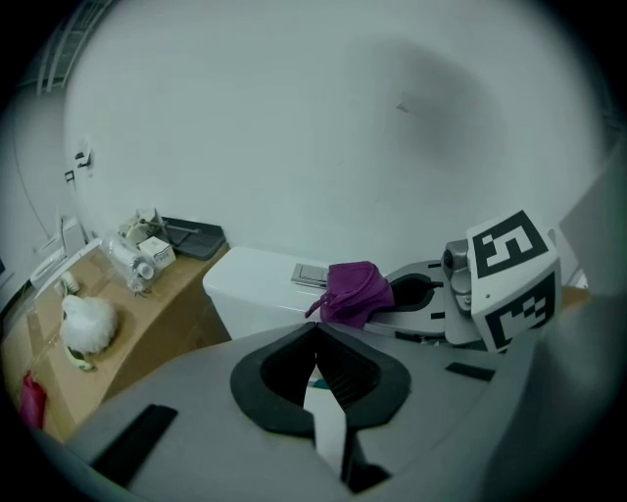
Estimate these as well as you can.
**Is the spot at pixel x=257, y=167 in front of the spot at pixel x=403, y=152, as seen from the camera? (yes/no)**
no

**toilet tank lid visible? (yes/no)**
yes

